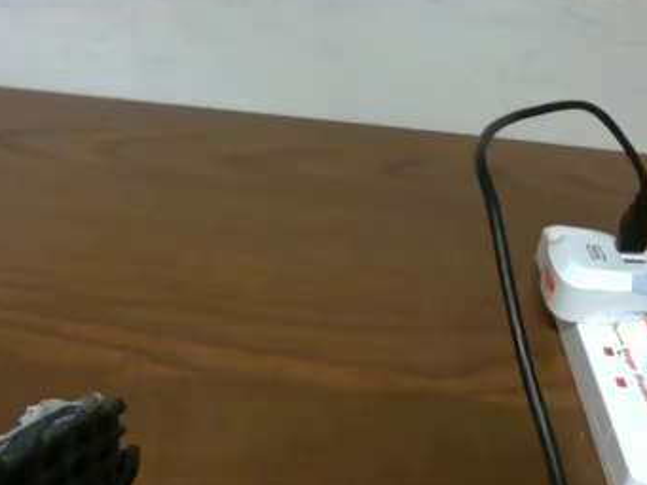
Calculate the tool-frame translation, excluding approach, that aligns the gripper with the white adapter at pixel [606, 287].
Move the gripper 4 in right and 4 in down.
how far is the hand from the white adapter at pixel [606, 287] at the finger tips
Something like 11 in.
